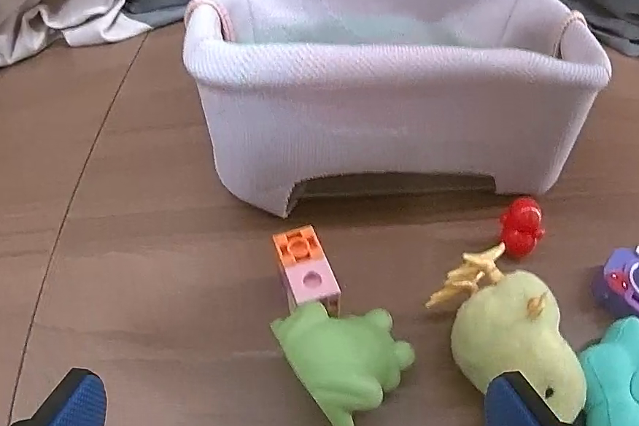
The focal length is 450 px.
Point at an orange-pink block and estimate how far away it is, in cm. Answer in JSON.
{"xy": [308, 265], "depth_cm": 20.2}
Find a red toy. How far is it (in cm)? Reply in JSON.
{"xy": [522, 228], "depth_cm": 22.8}
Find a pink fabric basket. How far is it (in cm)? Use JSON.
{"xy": [394, 129], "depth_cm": 21.7}
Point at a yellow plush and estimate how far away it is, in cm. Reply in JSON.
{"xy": [515, 334], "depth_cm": 16.5}
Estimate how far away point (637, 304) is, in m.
0.20
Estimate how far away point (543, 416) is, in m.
0.08
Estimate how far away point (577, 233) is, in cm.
25.3
